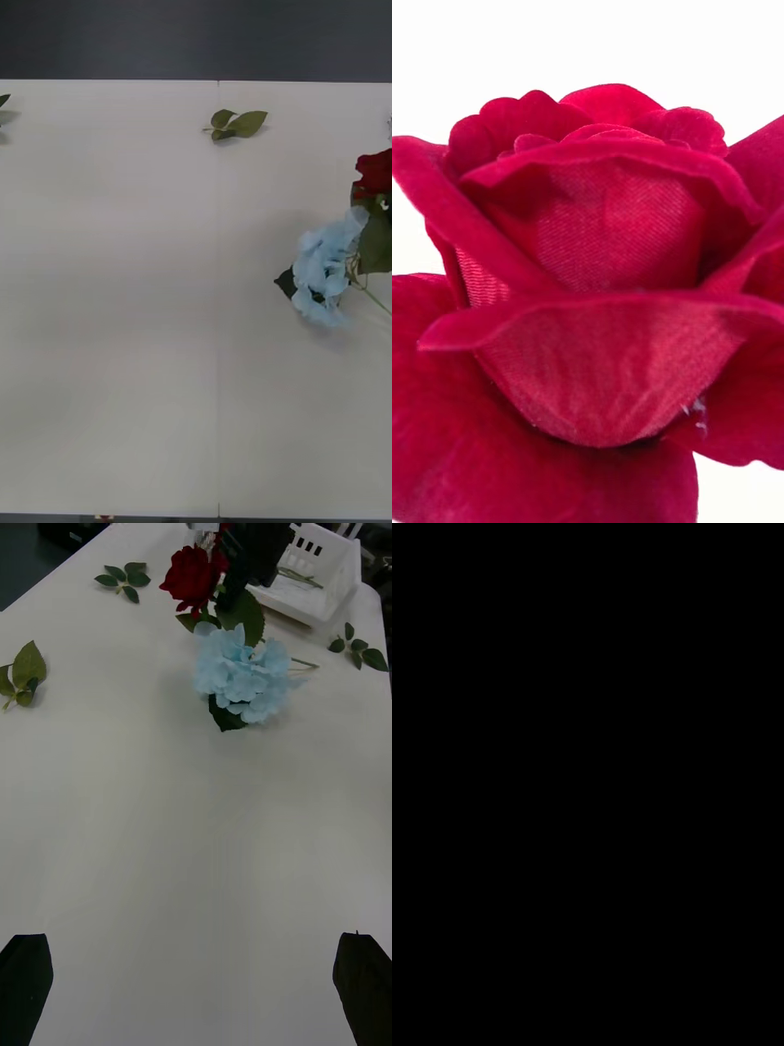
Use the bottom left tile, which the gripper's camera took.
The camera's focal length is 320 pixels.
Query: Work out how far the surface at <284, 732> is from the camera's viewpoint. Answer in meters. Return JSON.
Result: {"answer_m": 0.538}
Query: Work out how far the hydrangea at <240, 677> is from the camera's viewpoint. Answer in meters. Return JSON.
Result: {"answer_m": 0.446}
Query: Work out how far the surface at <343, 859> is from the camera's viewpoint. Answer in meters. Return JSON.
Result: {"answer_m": 0.440}
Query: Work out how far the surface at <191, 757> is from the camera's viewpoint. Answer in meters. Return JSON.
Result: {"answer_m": 0.461}
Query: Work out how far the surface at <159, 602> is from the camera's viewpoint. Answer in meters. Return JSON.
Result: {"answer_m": 0.634}
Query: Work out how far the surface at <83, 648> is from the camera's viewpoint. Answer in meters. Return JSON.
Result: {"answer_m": 0.515}
